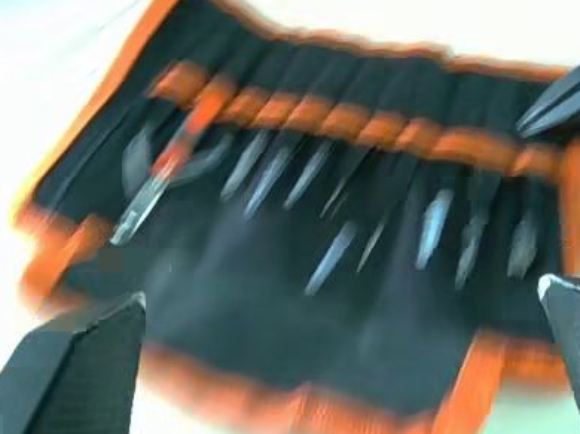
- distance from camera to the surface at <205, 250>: 200 mm
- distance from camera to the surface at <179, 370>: 168 mm
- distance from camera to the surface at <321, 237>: 204 mm
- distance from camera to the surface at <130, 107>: 248 mm
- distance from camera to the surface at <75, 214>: 210 mm
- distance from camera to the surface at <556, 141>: 230 mm
